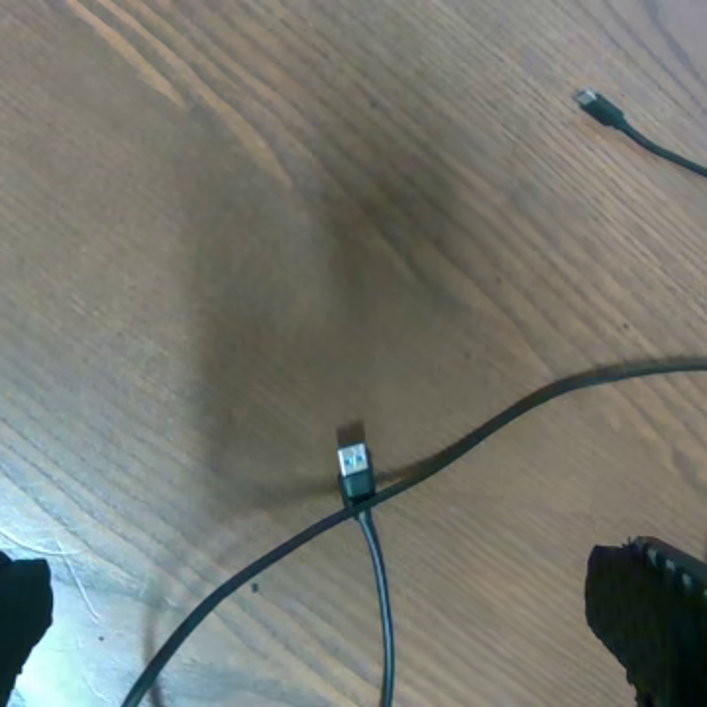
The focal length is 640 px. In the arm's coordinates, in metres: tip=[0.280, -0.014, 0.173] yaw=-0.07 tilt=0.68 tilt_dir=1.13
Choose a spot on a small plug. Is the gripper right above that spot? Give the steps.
Small plug: pixel (594, 105)
Where the gripper would land: (193, 502)
Offset right in the image ≈ 0.210 m
Offset up in the image ≈ 0.213 m
Image right, in the arm's axes = (cos(yaw), sin(yaw)) = (cos(-0.07), sin(-0.07)) = (0.998, -0.070)
Image up, in the arm's axes = (-sin(yaw), cos(yaw)) = (0.070, 0.998)
Move = offset right · image right + offset up · image up = 0.210 · (0.998, -0.070) + 0.213 · (0.070, 0.998) = (0.224, 0.198) m
Goal = tip + move = (0.280, -0.014) + (0.224, 0.198) = (0.504, 0.184) m
Length of the move = √(0.224² + 0.198²) = 0.299 m
Lined up (within 0.02 m)? 0.299 ≥ 0.02, so no
